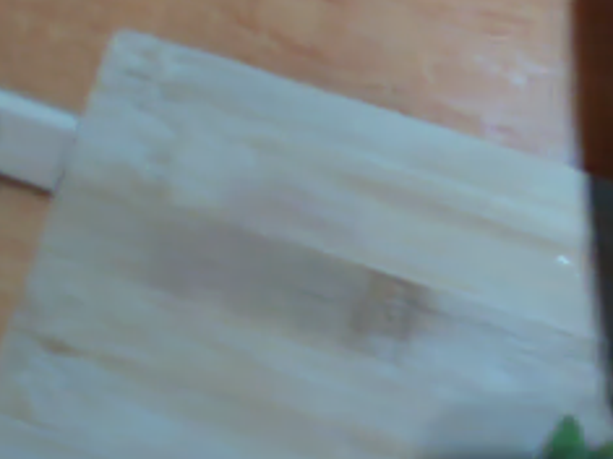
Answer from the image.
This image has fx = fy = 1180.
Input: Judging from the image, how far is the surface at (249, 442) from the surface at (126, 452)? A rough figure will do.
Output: 28 mm.
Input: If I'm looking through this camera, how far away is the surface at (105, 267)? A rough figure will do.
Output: 284 mm.
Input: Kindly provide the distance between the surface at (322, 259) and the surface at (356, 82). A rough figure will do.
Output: 48 mm.
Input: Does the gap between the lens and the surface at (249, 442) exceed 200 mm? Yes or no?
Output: Yes.
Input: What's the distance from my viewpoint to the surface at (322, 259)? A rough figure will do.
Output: 273 mm.
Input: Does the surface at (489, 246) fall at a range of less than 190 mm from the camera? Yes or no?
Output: No.
